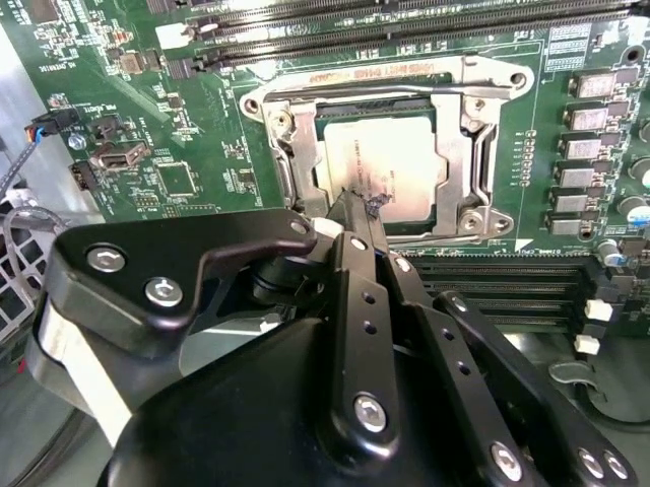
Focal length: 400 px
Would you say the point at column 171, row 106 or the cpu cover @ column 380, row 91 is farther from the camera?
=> Farther: the point at column 171, row 106
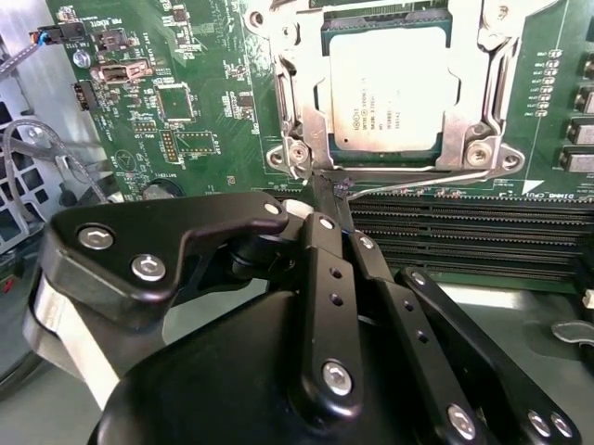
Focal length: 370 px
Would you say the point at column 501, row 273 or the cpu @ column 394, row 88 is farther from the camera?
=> Farther: the point at column 501, row 273
